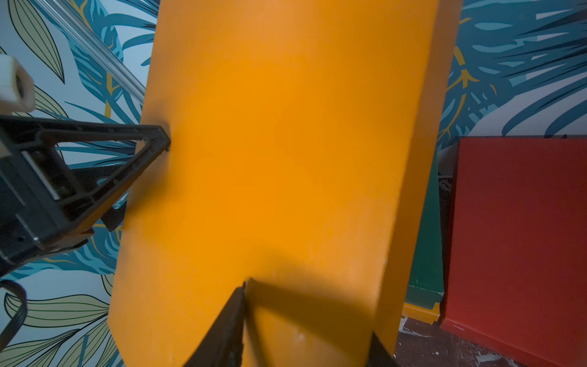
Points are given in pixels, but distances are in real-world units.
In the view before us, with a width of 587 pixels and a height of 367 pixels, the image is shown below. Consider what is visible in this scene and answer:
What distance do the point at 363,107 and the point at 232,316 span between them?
0.267ft

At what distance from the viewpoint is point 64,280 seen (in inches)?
19.78

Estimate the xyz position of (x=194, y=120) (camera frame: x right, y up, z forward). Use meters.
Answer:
(-0.060, 0.036, 0.132)

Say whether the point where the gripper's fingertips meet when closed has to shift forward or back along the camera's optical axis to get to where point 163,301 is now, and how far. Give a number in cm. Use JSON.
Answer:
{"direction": "forward", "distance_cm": 4.0}

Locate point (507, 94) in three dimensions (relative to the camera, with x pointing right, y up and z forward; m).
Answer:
(0.396, 0.145, 0.371)

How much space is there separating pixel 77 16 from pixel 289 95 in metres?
0.75

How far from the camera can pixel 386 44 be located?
6.1 centimetres

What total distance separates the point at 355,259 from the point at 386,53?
5.8 cm

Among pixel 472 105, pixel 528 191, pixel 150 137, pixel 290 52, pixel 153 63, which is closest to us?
pixel 290 52

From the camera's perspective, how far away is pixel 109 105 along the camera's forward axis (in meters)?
0.58

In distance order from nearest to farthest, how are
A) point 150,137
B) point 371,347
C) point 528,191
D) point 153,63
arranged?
point 371,347 → point 150,137 → point 153,63 → point 528,191

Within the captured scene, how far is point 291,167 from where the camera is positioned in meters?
0.08

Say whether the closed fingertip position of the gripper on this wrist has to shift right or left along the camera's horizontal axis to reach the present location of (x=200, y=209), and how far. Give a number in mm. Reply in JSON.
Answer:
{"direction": "left", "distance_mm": 51}

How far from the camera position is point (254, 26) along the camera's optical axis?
10.1cm

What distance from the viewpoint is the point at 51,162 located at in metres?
0.12

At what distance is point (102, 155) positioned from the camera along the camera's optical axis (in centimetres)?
56.6

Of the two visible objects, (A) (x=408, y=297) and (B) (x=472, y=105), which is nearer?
(A) (x=408, y=297)

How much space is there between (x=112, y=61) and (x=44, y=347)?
2.218 feet

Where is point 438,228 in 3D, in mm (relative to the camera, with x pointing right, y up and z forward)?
(185, -55, 254)

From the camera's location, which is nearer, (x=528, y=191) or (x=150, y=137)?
(x=150, y=137)

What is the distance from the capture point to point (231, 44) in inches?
4.41

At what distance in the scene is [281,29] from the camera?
0.09 m

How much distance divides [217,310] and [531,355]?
38.4 centimetres

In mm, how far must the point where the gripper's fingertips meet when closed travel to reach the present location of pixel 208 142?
88

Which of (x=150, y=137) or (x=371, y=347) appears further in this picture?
(x=150, y=137)

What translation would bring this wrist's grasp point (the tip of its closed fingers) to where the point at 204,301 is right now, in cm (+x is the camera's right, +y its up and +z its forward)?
(-4.4, -0.7, 1.1)

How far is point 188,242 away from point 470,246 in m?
0.41
